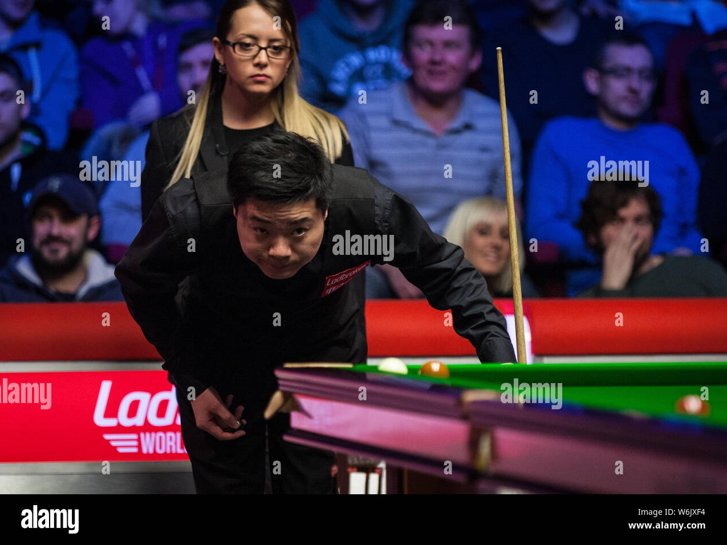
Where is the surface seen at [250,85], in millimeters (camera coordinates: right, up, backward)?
(-316, 522, -4391)

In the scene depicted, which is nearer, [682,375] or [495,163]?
[682,375]

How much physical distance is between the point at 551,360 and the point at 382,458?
4.36 meters

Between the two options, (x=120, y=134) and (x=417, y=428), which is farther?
(x=120, y=134)

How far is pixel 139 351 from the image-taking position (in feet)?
21.4

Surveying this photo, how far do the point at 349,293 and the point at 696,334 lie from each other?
10.4 feet

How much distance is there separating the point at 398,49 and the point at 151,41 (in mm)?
1465

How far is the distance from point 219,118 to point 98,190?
464 centimetres

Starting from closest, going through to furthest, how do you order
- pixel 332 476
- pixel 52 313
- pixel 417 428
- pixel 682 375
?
pixel 417 428 < pixel 682 375 < pixel 332 476 < pixel 52 313

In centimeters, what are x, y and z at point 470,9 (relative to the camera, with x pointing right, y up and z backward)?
(64, 158, -947)

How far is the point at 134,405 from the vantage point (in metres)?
6.39

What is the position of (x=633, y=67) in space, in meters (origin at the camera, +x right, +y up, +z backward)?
(1.67, 1.27, -9.73)

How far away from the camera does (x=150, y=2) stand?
9.36 metres

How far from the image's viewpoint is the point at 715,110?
32.2 ft

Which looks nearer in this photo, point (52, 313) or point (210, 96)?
point (210, 96)

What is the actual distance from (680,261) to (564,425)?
7325mm

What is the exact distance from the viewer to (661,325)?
7.14 m

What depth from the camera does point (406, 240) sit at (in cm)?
379

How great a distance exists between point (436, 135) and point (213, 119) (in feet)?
15.4

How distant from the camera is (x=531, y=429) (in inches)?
88.9

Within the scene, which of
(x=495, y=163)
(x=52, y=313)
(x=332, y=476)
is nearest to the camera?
(x=332, y=476)

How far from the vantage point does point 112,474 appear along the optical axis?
6.36 m

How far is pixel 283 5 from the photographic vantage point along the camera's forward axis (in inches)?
180
